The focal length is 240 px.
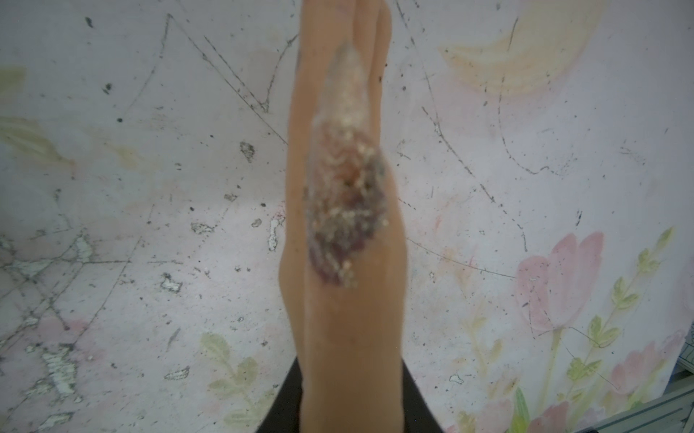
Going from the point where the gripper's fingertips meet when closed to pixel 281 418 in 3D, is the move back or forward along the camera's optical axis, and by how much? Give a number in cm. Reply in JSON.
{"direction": "back", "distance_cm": 3.5}

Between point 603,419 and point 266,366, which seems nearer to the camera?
point 266,366

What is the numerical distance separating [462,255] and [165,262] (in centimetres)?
20.7

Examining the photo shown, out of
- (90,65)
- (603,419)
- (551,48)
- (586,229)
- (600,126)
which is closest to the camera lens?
(90,65)

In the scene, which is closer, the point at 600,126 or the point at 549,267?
the point at 600,126

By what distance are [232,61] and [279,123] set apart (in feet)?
0.117

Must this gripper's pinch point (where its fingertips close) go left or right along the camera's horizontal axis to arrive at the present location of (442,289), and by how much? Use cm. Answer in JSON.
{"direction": "right", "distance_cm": 8.1}

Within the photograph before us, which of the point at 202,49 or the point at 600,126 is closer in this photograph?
the point at 202,49

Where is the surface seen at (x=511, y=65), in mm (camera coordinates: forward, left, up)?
(164, -113, 93)

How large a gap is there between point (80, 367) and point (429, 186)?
244 millimetres

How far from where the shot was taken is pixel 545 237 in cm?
21.2

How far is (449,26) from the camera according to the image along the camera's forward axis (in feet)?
0.484

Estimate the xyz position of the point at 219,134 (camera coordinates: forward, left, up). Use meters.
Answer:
(0.133, 0.068, 0.040)

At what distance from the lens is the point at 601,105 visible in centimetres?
19.1

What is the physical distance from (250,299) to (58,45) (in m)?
0.150

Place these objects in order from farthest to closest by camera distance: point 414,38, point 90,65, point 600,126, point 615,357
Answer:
1. point 615,357
2. point 600,126
3. point 414,38
4. point 90,65

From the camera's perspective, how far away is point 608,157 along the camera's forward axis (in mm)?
207

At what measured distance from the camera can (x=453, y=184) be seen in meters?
0.176

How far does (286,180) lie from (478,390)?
0.884 ft

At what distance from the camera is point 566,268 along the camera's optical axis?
0.753 ft

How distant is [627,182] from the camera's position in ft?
0.722

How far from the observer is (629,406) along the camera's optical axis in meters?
0.333

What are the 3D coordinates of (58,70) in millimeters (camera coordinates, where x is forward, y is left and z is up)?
(111, 131, 60)

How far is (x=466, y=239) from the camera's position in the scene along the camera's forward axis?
0.630ft

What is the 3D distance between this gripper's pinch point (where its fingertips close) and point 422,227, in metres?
0.110

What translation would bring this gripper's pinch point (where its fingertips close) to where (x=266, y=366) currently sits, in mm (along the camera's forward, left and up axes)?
(82, 57, -54)

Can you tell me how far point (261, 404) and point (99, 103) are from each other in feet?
0.674
